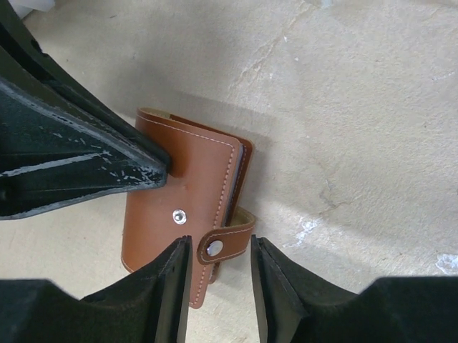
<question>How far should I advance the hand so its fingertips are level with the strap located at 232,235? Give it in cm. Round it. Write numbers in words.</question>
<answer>one centimetre</answer>
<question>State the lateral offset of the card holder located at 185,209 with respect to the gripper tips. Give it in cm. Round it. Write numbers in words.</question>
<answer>left two centimetres</answer>
